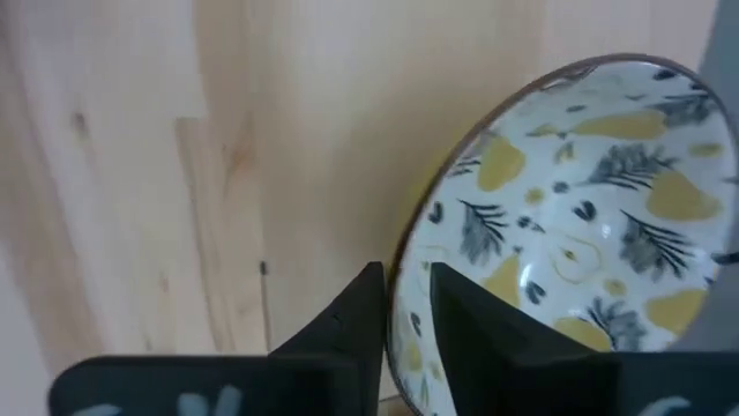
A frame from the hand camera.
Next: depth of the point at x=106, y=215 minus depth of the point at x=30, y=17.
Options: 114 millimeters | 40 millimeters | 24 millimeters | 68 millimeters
40 millimeters
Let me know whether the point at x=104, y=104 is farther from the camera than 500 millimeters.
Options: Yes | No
No
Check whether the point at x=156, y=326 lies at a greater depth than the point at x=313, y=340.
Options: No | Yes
Yes
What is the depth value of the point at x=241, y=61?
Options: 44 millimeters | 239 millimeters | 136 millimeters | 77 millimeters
239 millimeters
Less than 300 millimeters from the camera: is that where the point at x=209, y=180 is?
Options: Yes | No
Yes
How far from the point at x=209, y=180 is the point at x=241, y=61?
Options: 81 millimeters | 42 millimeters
81 millimeters
